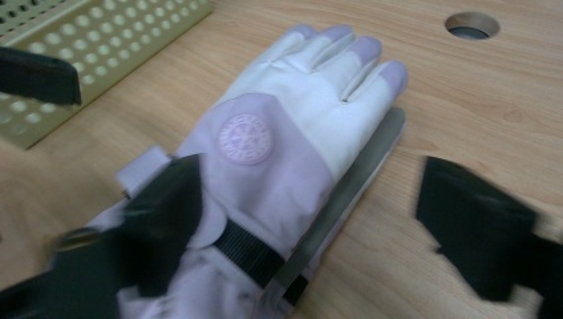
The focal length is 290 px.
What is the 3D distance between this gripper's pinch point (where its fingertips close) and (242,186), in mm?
41

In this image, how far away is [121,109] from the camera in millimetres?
289

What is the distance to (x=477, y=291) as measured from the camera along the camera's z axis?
66mm

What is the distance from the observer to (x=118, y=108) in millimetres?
291

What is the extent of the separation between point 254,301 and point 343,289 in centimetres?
7.2

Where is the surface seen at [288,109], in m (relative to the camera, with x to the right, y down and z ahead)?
(0.004, -0.028, 0.165)

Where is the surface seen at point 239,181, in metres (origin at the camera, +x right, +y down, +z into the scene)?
(-0.020, 0.011, 0.142)

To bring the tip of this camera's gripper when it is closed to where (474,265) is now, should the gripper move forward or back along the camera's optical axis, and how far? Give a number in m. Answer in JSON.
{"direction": "back", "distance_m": 0.046}

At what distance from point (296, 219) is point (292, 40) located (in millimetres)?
137

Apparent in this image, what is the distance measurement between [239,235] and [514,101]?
0.246 meters

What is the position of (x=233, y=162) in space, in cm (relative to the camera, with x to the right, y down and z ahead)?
(-2.4, 0.2, 14.4)

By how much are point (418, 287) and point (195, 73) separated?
276mm

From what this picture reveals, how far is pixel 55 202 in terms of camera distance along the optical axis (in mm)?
236

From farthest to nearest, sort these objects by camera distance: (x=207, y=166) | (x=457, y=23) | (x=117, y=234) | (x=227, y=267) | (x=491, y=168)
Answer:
(x=457, y=23)
(x=491, y=168)
(x=207, y=166)
(x=227, y=267)
(x=117, y=234)

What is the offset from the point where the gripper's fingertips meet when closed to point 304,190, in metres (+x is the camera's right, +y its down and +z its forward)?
(0.003, 0.009, 0.031)

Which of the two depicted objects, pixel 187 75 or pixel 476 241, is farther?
pixel 187 75

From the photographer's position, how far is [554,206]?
18.3 centimetres

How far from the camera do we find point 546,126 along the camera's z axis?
21.6 cm

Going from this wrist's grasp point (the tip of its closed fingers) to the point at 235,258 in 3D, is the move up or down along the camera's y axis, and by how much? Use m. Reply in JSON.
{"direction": "down", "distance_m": 0.036}

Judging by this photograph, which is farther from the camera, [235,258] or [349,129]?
[349,129]

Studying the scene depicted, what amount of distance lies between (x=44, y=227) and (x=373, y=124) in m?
0.255

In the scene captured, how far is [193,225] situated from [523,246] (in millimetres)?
78

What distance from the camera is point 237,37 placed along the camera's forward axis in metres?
0.334

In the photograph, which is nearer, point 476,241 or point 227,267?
point 476,241

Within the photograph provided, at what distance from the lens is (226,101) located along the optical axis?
7.02 inches

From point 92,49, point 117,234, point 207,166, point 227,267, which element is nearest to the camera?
point 117,234

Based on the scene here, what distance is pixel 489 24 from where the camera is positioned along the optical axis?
29.3 cm
